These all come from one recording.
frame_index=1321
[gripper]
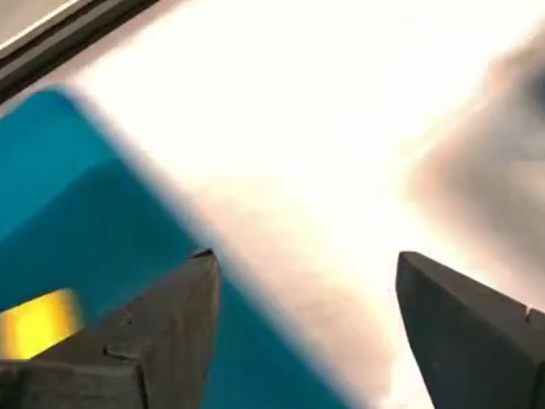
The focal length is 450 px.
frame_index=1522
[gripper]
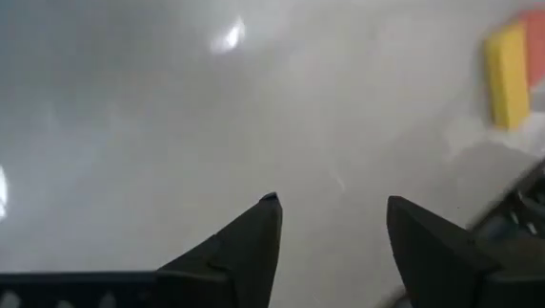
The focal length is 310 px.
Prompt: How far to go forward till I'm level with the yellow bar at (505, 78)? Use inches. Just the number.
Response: 7.3

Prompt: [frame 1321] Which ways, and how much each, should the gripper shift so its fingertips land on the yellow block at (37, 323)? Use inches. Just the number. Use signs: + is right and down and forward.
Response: [-5.4, 3.8, 4.3]

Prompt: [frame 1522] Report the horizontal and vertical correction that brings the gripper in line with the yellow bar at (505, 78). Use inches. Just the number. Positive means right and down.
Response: [6.6, -1.0]

